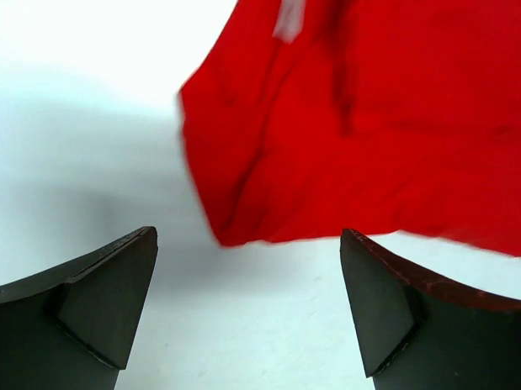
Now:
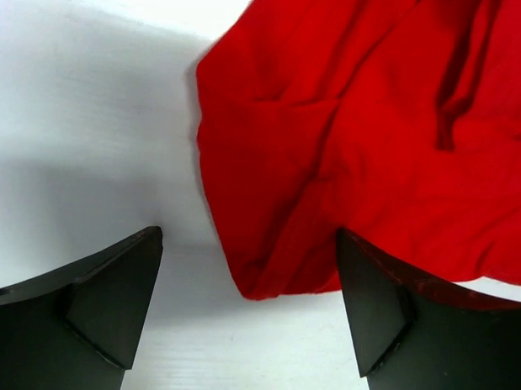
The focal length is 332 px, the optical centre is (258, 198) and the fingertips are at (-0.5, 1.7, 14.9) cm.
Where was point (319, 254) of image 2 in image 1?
[271, 214]
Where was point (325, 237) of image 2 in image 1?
[271, 201]
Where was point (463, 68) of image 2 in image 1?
[346, 77]
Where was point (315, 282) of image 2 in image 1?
[270, 236]
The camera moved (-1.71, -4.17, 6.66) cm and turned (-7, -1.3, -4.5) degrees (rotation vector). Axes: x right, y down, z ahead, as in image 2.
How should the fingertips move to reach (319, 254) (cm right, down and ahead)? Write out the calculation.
Match in image 1: (271, 214)
Lens distortion: small
Without the rotation = (271, 214) rotated by (7, 1.3, 4.5) degrees = (279, 175)
Parallax in y = 175 - 254 = -79 px
Pixels from centre = 175 - 198 = -23 px
Depth = (focal length * move down - pixels from centre * move ahead) / parallax = (332 * (-4.17) - (-23) * 6.66) / (-79) = (-1384.44 - (-153.18)) / (-79) = -1231.26 / (-79) = 15.6 cm
Right of the camera = (x - centre x) * depth / focal length = (319 - 258) * 15.6 / 332 = 2.9 cm
Down from the camera = (y - centre y) * depth / focal length = (254 - 198) * 15.6 / 332 = 2.6 cm
Offset = (right, down, depth) - fingertips = (2.9, 2.6, 15.6) - (-0.5, 1.7, 14.9) = (3.4, 0.9, 0.7) cm
Is that point where the fingertips would close? maybe
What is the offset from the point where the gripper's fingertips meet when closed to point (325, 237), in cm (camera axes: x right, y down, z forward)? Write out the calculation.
Match in image 1: (271, 201)
Lens distortion: small
Without the rotation = (271, 201) rotated by (7, 1.3, 4.5) degrees = (280, 162)
Parallax in y = 162 - 237 = -75 px
Pixels from centre = 162 - 198 = -36 px
Depth = (focal length * move down - pixels from centre * move ahead) / parallax = (332 * (-4.17) - (-36) * 6.66) / (-75) = (-1384.44 - (-239.76)) / (-75) = -1144.68 / (-75) = 15.3 cm
Right of the camera = (x - centre x) * depth / focal length = (325 - 258) * 15.3 / 332 = 3.1 cm
Down from the camera = (y - centre y) * depth / focal length = (237 - 198) * 15.3 / 332 = 1.8 cm
Offset = (right, down, depth) - fingertips = (3.1, 1.8, 15.3) - (-0.5, 1.7, 14.9) = (3.6, 0.1, 0.4) cm
Is that point where the fingertips would close? maybe
